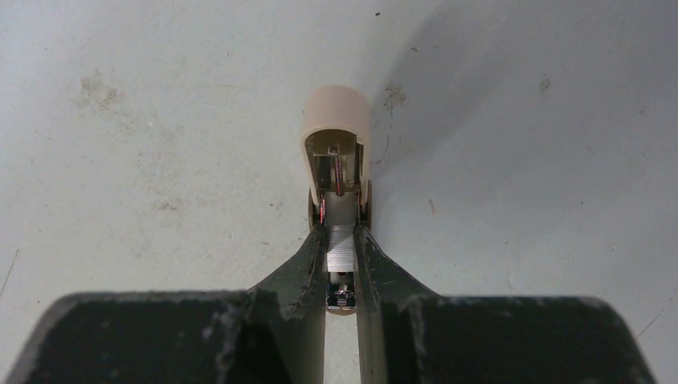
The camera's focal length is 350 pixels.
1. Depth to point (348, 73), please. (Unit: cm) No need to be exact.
16
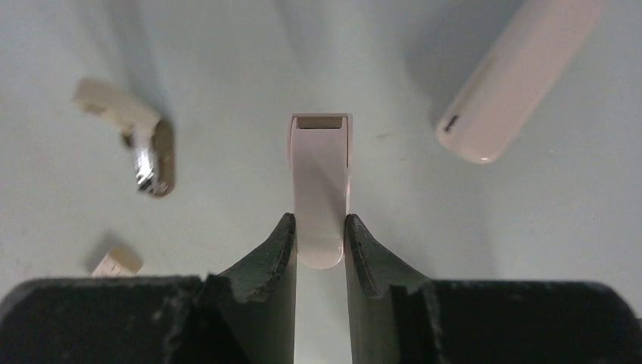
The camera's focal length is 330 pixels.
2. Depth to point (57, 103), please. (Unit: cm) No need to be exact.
26
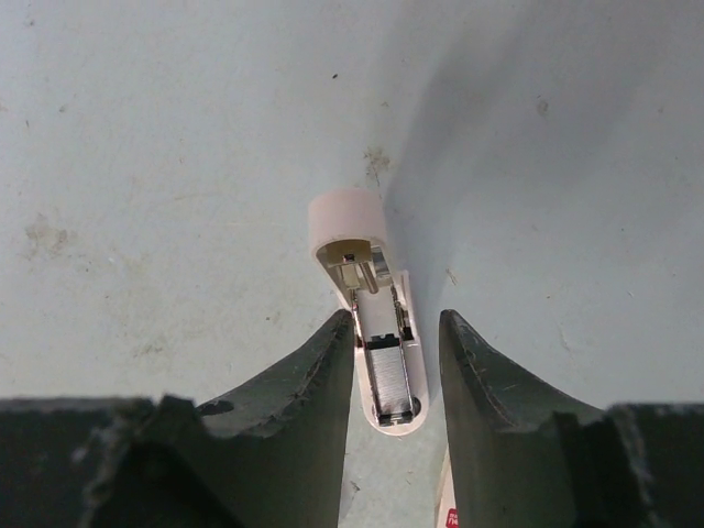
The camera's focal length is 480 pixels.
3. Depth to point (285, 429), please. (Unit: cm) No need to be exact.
7
